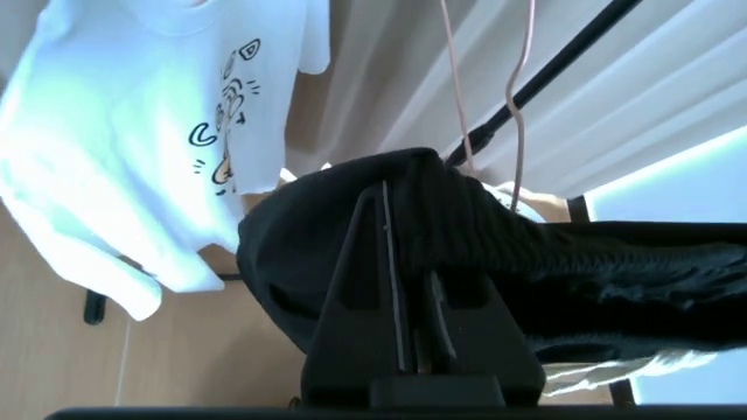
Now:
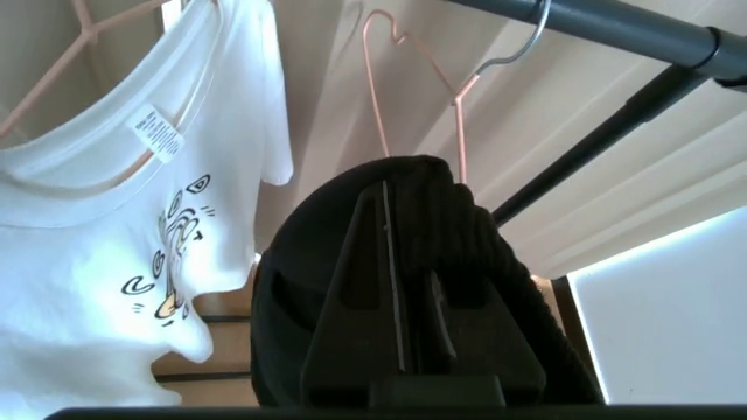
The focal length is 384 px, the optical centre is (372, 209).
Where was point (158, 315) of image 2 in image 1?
[214, 179]
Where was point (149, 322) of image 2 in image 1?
[207, 185]
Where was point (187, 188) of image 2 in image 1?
[239, 50]
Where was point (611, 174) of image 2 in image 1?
[644, 76]
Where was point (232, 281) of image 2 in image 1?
[265, 184]
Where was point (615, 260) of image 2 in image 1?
[635, 179]
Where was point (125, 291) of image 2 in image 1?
[191, 139]
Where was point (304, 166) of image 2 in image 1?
[337, 58]
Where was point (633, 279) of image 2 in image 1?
[651, 197]
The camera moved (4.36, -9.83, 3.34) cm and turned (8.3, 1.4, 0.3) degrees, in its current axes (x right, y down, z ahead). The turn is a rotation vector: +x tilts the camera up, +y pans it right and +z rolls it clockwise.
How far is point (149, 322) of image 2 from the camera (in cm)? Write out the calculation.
Match in image 1: (207, 185)
Lens distortion: small
With the camera's turn undone = (207, 185) rotated by (-8.3, -1.4, -0.3) degrees = (195, 242)
Parallax in y = 242 - 322 = -80 px
Pixels from centre = 242 - 209 = 33 px
Depth = (focal length * move down - pixels from centre * move ahead) / parallax = (384 * (-9.83) - 33 * 3.34) / (-80) = (-3774.72 - 110.22) / (-80) = -3884.94 / (-80) = 48.6 cm
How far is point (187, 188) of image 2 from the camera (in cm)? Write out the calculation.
Match in image 1: (239, 50)
Lens distortion: small
With the camera's turn undone = (239, 50) rotated by (-8.3, -1.4, -0.3) degrees = (234, 112)
Parallax in y = 112 - 188 = -76 px
Pixels from centre = 112 - 209 = -97 px
Depth = (focal length * move down - pixels from centre * move ahead) / parallax = (384 * (-9.83) - (-97) * 3.34) / (-76) = (-3774.72 - (-323.98)) / (-76) = -3450.74 / (-76) = 45.4 cm
